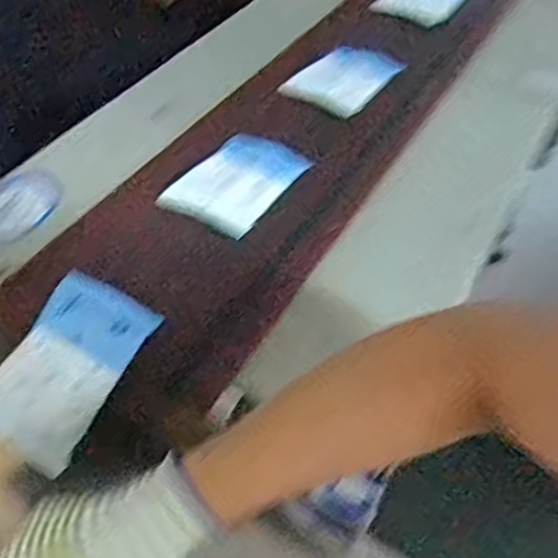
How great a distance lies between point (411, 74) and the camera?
3.584 feet

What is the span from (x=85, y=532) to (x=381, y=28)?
89.5 cm

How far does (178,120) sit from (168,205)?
7.82 inches

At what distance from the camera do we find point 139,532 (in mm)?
363

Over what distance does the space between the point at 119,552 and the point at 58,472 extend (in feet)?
0.510

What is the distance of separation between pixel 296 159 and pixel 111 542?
44.6 centimetres

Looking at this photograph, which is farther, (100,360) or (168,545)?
(100,360)

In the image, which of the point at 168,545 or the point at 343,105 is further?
the point at 343,105

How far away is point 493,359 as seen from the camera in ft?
1.238

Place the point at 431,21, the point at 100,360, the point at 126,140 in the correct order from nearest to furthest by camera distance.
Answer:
1. the point at 100,360
2. the point at 126,140
3. the point at 431,21

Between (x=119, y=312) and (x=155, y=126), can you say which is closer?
(x=119, y=312)

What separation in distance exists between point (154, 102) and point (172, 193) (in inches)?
7.52

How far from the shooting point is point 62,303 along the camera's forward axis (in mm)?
537

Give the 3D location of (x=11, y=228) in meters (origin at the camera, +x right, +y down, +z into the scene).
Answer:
(-0.228, -0.043, 0.608)

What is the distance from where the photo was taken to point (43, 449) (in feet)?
1.641

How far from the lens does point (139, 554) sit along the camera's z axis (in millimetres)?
363

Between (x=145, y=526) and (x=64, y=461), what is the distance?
0.531ft

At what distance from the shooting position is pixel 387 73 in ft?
2.875

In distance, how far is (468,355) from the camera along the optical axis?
1.275 feet

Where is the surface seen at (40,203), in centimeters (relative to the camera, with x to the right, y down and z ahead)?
(-22.1, -7.0, 66.6)

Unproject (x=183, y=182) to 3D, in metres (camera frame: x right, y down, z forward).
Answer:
(-0.090, -0.090, 0.679)

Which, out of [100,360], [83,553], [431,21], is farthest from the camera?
[431,21]

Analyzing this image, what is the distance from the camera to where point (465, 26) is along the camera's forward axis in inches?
38.80
